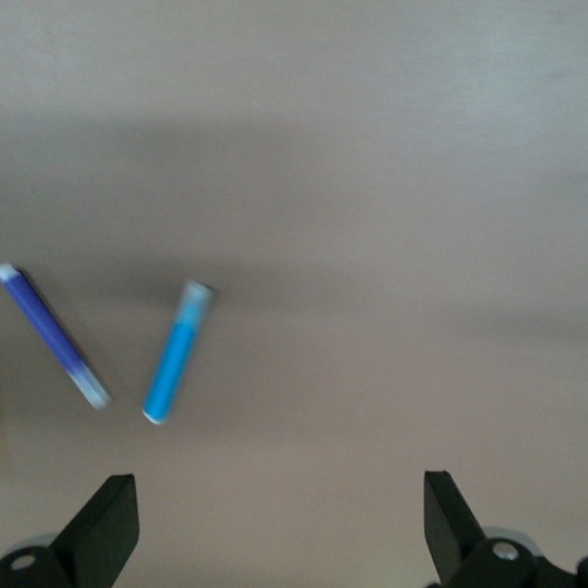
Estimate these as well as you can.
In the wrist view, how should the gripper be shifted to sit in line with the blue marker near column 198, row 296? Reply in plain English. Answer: Translate 77 millimetres left and 40 millimetres up.
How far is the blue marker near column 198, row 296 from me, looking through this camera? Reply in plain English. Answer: Somewhere near 380 millimetres.
